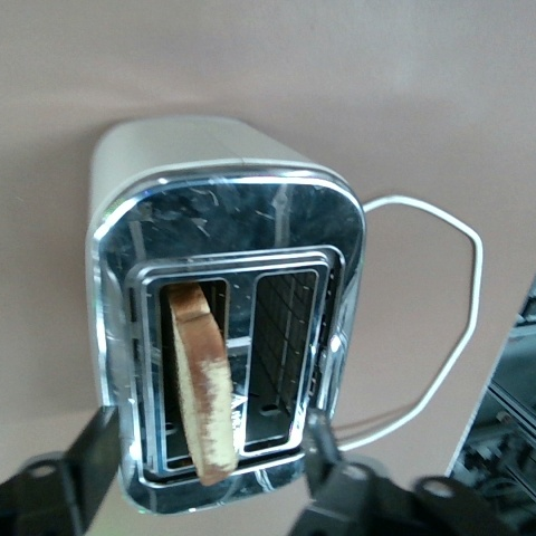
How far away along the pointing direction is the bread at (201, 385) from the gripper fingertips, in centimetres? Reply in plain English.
4.8 centimetres or so.
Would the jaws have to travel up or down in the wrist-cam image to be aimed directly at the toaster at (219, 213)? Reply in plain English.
Up.
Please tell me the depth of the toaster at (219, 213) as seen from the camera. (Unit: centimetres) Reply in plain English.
It's about 20.5 centimetres away.
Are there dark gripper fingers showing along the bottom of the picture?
Yes, two dark gripper fingers show along the bottom.
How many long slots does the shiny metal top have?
The shiny top has two long slots.
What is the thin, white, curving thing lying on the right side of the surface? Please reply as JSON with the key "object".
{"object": "power cord"}
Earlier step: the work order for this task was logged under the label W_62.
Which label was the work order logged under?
W_62
